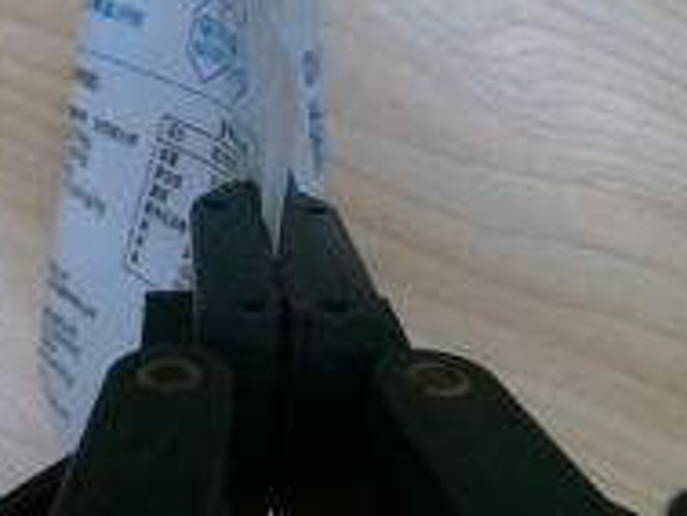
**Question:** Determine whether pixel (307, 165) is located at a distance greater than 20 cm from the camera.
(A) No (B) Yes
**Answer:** (A) No

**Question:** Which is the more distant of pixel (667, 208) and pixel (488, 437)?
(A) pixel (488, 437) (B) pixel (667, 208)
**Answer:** (B) pixel (667, 208)

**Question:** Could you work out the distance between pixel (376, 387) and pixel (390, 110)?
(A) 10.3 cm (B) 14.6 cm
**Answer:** (B) 14.6 cm

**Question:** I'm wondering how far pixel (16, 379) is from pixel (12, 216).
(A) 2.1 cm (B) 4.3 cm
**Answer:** (B) 4.3 cm

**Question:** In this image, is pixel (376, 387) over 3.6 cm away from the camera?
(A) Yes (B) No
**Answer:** (A) Yes

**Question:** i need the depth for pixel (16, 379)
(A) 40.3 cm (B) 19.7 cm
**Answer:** (B) 19.7 cm

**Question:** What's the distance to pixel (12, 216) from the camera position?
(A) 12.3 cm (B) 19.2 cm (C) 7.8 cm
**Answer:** (B) 19.2 cm

